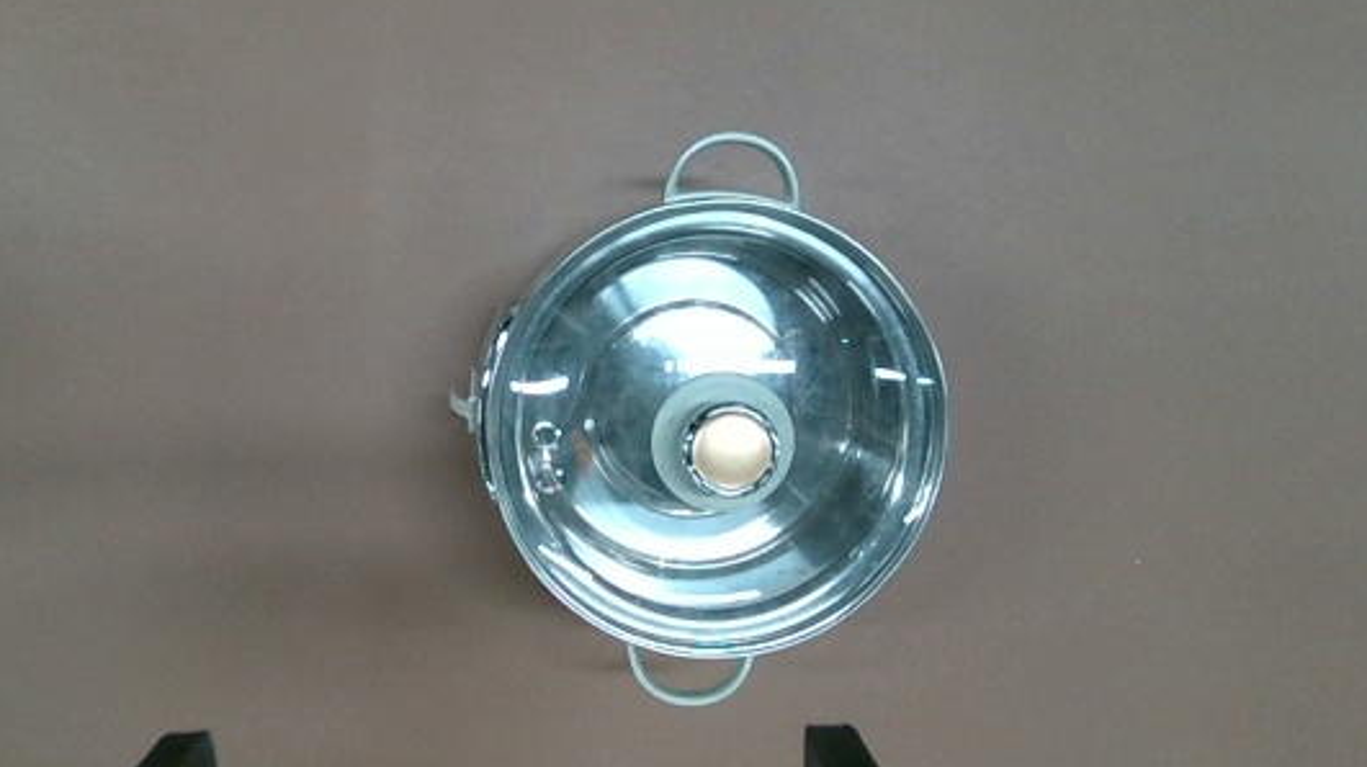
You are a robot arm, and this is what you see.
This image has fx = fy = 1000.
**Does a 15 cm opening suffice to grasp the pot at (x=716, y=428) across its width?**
nope

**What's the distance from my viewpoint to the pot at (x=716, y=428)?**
Around 47.9 cm.

